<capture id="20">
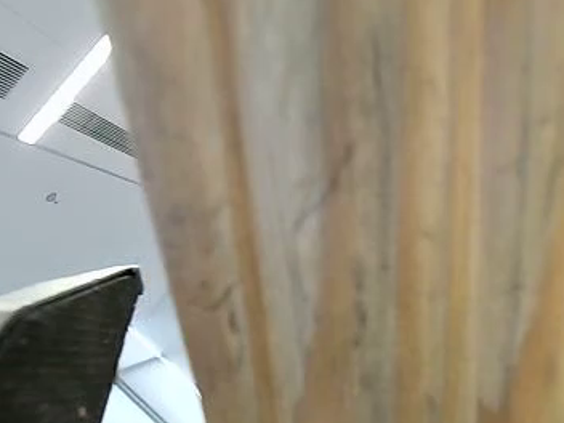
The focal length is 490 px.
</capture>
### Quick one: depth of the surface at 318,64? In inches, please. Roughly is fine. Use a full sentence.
The surface at 318,64 is at a depth of 2 in.

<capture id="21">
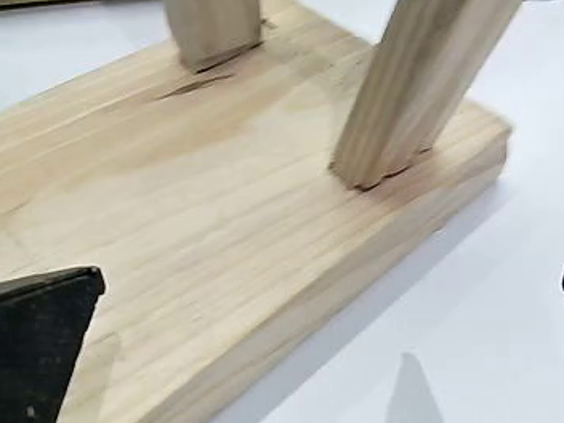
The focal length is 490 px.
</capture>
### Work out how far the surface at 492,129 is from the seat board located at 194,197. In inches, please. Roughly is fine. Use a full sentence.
The segment joining the surface at 492,129 and the seat board located at 194,197 has a length of 4 in.

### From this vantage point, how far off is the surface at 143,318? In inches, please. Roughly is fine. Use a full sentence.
The camera's distance to the surface at 143,318 comes out to 5 in.

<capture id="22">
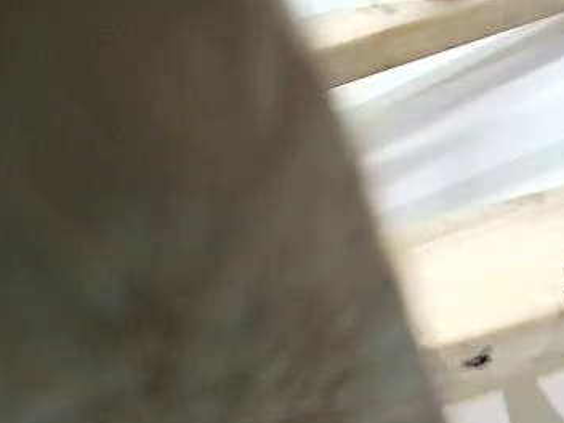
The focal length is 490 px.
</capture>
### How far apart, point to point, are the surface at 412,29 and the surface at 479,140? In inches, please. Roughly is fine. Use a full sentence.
The straight-line distance between the surface at 412,29 and the surface at 479,140 is 3 in.

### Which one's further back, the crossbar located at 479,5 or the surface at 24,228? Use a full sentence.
Of the crossbar located at 479,5 and the surface at 24,228, the one farther from the camera is the crossbar located at 479,5.

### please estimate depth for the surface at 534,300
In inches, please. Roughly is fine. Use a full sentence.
Measured from the camera, the surface at 534,300 is 4 in away.

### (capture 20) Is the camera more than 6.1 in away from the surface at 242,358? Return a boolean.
False

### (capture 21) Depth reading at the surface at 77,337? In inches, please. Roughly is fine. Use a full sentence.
The z-distance from the camera to the surface at 77,337 is 4 in.

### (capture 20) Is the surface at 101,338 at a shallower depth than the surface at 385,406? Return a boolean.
False

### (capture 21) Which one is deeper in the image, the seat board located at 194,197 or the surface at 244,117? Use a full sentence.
Of the surface at 244,117 and the seat board located at 194,197, the one with the larger depth is the surface at 244,117.

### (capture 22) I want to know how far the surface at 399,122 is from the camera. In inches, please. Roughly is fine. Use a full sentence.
Relative to the camera, the surface at 399,122 sits at a depth of 9 in.

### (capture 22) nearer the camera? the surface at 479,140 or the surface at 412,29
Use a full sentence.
When the surface at 479,140 and the surface at 412,29 are compared by distance to the camera, the closer is the surface at 479,140.

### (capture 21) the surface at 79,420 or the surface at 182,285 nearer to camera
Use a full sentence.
Depth-wise, of the surface at 79,420 and the surface at 182,285, the nearer is the surface at 79,420.

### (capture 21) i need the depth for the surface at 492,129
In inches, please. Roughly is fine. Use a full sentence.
The scene depth at the surface at 492,129 is 7 in.

